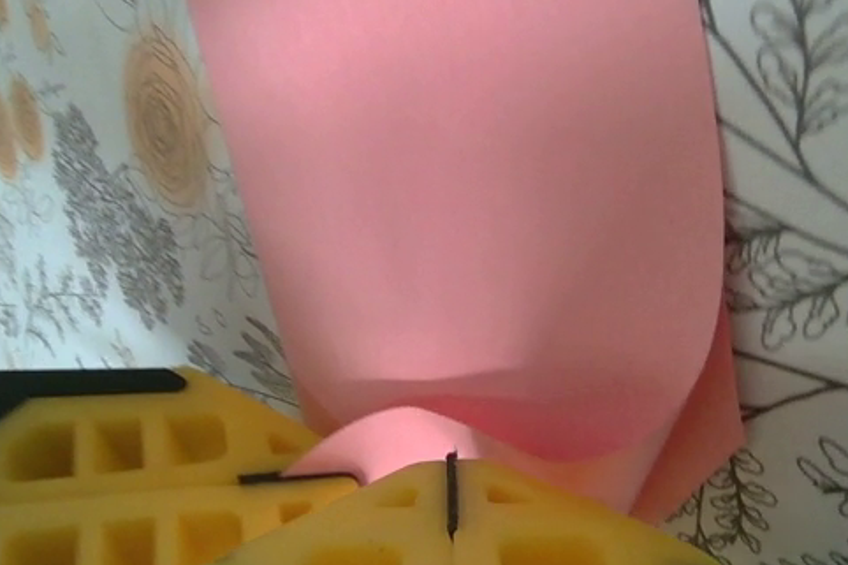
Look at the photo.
> Which direction along the image's vertical axis must the gripper shift to point at the paper seen at x=451, y=39?
Up
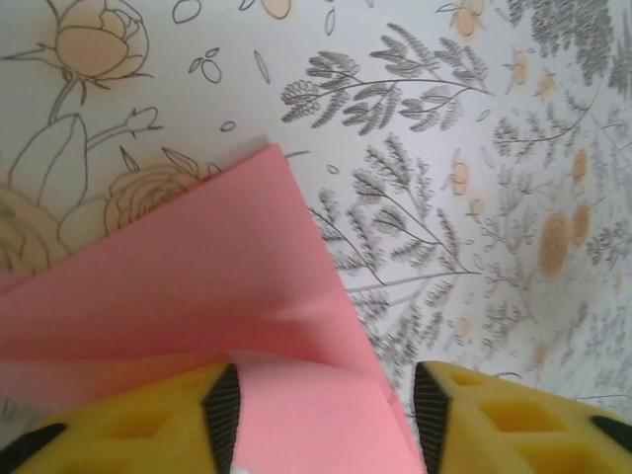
> Which direction along the image's vertical axis must the gripper shift to point at the sheet seen at x=452, y=135?
Up
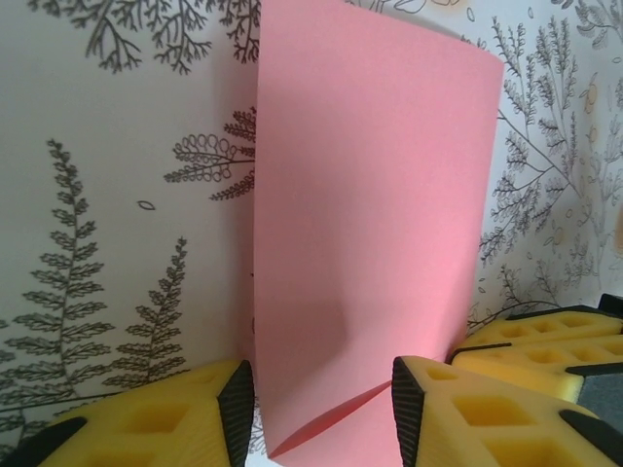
> Which direction along the image's vertical axis must the gripper shift to point at the pink paper seen at x=377, y=106?
Up
